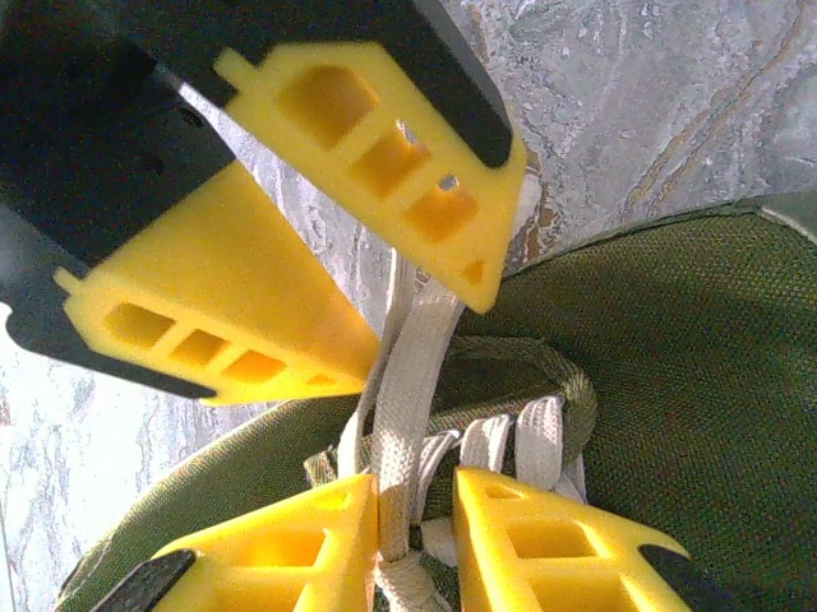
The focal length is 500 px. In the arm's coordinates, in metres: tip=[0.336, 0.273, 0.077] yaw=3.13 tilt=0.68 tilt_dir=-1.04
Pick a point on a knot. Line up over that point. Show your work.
Knot: pixel (406, 585)
Going straight down, the gripper lands at: (415, 495)
Error right in the picture ~ -0.001 m
Error up in the picture ~ -0.015 m
Picture right, in the arm's axes = (cos(yaw), sin(yaw)) = (cos(3.13), sin(3.13)) = (-1.000, 0.012)
Picture up, in the arm's axes = (-sin(yaw), cos(yaw)) = (-0.012, -1.000)
Move = error right * picture right + error up * picture up = -0.001 * (-1.000, 0.012) + (-0.015) * (-0.012, -1.000) = (0.001, 0.015) m
Target = tip + move = (0.336, 0.273) + (0.001, 0.015) = (0.337, 0.288) m
Distance to move = sqrt(0.001**2 + 0.015**2) = 0.015 m
Lined up before moving (within 0.02 m)? 0.015 < 0.02, so yes
